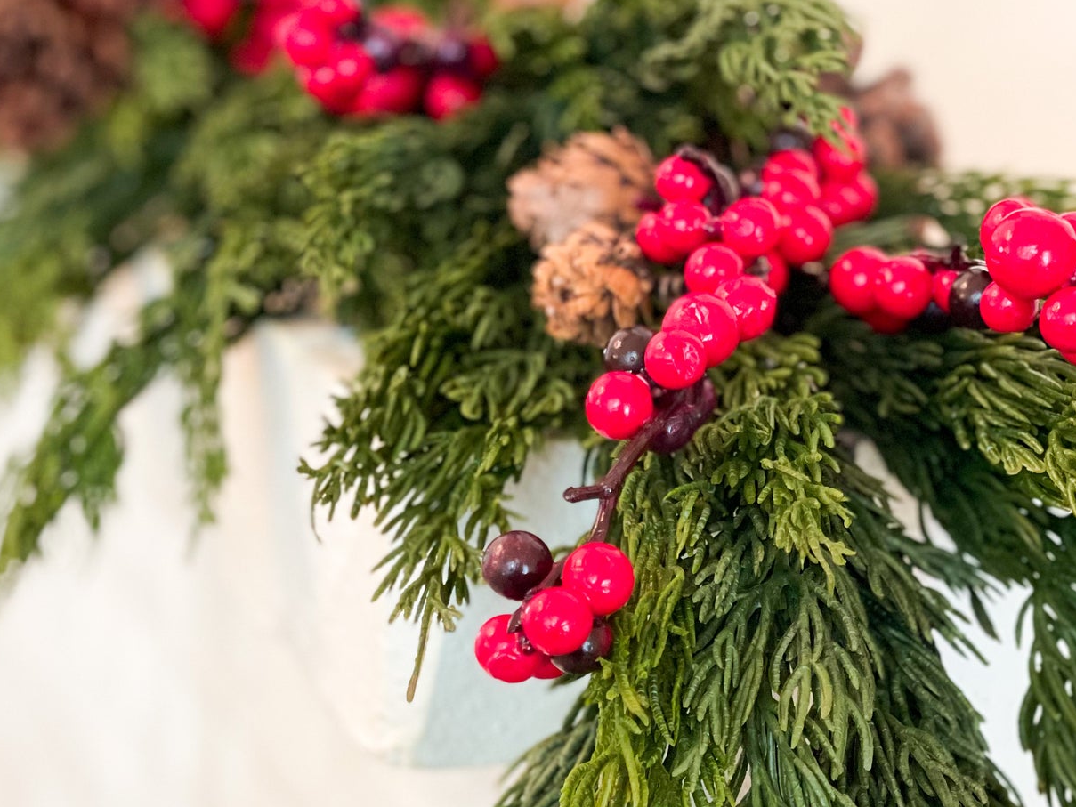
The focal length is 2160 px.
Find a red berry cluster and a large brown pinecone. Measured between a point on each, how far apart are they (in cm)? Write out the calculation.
Red berry cluster: at (760, 204), depth: about 41.6 cm
Large brown pinecone: at (51, 43), depth: about 68.2 cm
Gap across the image: about 21.6 cm
Depth gap = 68.2 - 41.6 = 26.6 cm
Straight-line distance = sqrt(gap across the image^2 + depth gap^2) = sqrt(21.6^2 + 26.6^2) = 34.3 cm
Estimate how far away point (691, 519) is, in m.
0.376
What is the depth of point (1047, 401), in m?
0.384
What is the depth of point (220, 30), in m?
0.646
